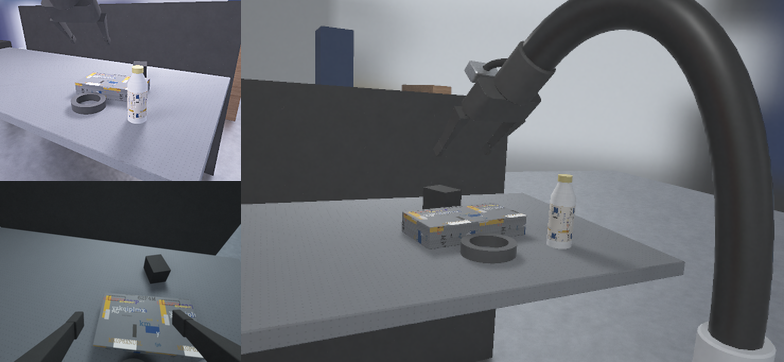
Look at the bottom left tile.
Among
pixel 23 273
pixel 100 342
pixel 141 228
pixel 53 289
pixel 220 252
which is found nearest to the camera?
pixel 100 342

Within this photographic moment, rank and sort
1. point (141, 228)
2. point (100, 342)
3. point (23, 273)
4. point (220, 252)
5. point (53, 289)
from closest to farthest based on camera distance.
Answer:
point (100, 342) → point (53, 289) → point (23, 273) → point (141, 228) → point (220, 252)

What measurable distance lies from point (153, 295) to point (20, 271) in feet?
1.70

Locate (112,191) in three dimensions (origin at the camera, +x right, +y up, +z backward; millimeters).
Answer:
(-37, 384, -541)

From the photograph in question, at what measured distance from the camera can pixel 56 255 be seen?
0.51 meters

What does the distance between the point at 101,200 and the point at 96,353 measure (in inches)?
25.44

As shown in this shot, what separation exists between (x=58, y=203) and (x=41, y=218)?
220mm

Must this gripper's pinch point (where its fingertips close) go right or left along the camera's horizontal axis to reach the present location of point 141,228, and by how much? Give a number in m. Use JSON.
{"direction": "right", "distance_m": 0.109}

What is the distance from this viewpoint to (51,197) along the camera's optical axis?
63.6cm

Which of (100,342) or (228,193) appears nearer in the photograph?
(100,342)

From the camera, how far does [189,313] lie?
0.28m

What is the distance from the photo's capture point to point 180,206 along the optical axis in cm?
51.8

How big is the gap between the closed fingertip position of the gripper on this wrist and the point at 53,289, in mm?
346

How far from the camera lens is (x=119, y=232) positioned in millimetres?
691

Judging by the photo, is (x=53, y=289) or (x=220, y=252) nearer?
(x=53, y=289)

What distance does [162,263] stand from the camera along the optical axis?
0.38 m

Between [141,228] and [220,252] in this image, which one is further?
[220,252]

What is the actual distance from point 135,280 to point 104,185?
18.57 inches

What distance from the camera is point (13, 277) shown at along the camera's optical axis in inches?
16.74

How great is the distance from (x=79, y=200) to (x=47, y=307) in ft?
1.85

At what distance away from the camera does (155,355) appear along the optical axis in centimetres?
26.2

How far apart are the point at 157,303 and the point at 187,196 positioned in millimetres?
486

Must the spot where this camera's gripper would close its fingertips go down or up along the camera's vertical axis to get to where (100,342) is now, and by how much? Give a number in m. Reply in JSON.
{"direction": "down", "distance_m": 0.096}

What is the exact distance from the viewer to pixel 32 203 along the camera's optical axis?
69.4cm

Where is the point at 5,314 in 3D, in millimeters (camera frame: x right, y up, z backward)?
(-340, -126, -333)

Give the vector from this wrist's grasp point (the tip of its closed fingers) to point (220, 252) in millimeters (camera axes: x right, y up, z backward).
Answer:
(1358, 313, -1409)

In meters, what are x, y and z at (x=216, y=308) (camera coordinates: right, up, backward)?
(0.286, -0.110, -0.334)
